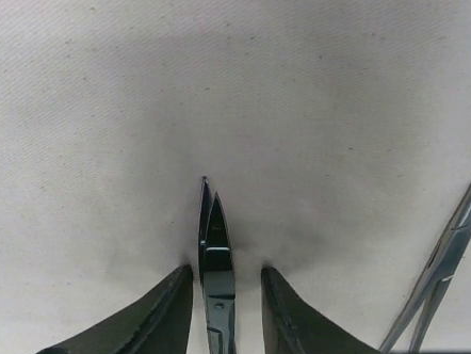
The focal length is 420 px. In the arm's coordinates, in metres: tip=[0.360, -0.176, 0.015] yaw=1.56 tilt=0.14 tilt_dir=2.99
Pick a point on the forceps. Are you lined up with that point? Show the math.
Forceps: at (441, 270)
Going straight down, the gripper lands at: (227, 274)
Error right in the image ~ 0.075 m
Error up in the image ~ 0.004 m
Image right, in the arm's axes = (cos(yaw), sin(yaw)) = (cos(1.56), sin(1.56)) = (0.011, 1.000)
Image up, in the arm's axes = (-sin(yaw), cos(yaw)) = (-1.000, 0.011)
Move = error right * image right + error up * image up = 0.075 * (0.011, 1.000) + 0.004 * (-1.000, 0.011) = (-0.003, 0.075) m
Goal = tip + move = (0.360, -0.176) + (-0.003, 0.075) = (0.357, -0.101) m
Length of the move = sqrt((-0.003)**2 + 0.075**2) = 0.075 m
Lined up (within 0.02 m)? 0.075 >= 0.02, so no
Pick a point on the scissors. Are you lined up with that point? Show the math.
Scissors: at (216, 275)
Going straight down, the gripper lands at: (227, 274)
Error right in the image ~ -0.003 m
Error up in the image ~ 0.010 m
Image right, in the arm's axes = (cos(yaw), sin(yaw)) = (cos(1.56), sin(1.56)) = (0.011, 1.000)
Image up, in the arm's axes = (-sin(yaw), cos(yaw)) = (-1.000, 0.011)
Move = error right * image right + error up * image up = -0.003 * (0.011, 1.000) + 0.010 * (-1.000, 0.011) = (-0.010, -0.003) m
Goal = tip + move = (0.360, -0.176) + (-0.010, -0.003) = (0.350, -0.179) m
Length of the move = sqrt((-0.010)**2 + (-0.003)**2) = 0.010 m
Lined up (within 0.02 m)? 0.010 < 0.02, so yes
